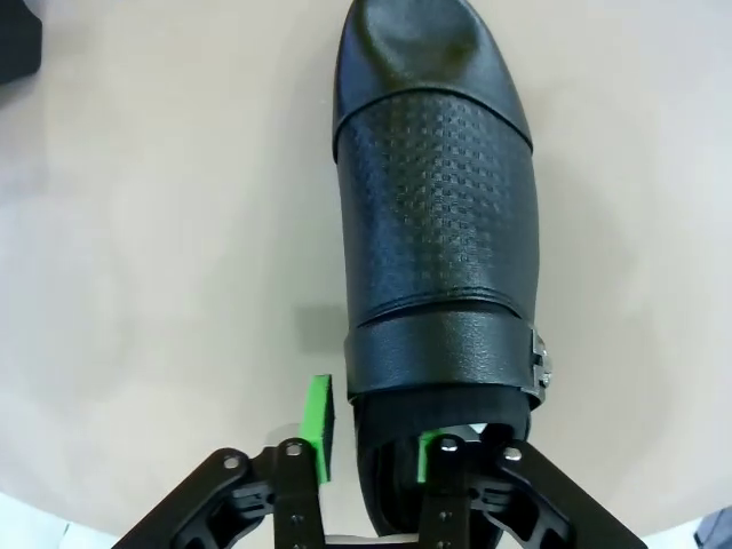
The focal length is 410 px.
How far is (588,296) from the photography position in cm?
19.9

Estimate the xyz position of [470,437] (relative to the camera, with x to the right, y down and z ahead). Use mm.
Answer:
(31, 45, 113)

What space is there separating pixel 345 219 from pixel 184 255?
0.114 m

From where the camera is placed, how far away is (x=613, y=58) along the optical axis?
0.161 metres

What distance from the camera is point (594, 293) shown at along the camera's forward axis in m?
0.199

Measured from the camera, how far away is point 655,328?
0.201 m

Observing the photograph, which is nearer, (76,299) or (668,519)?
(76,299)

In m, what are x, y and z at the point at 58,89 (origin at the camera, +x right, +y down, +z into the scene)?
(-0.189, -0.118, 0.185)

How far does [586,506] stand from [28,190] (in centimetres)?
32.4

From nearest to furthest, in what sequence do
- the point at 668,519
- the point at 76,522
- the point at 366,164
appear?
the point at 366,164 < the point at 668,519 < the point at 76,522

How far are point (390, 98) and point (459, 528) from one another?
5.21 inches

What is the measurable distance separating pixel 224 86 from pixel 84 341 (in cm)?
19.1

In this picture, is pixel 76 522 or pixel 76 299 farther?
pixel 76 522

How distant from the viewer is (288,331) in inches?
8.61

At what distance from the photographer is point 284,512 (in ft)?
0.267

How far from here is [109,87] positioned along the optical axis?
0.184 m

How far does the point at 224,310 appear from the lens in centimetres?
21.9

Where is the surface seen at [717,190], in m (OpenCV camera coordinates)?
(0.203, -0.053, 0.173)

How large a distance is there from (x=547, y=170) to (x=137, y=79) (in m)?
0.218

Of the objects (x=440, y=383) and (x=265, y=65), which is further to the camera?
(x=265, y=65)

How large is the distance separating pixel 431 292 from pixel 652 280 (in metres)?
0.155

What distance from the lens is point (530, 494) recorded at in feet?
0.271

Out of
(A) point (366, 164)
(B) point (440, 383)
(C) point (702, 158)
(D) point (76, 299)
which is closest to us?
(B) point (440, 383)
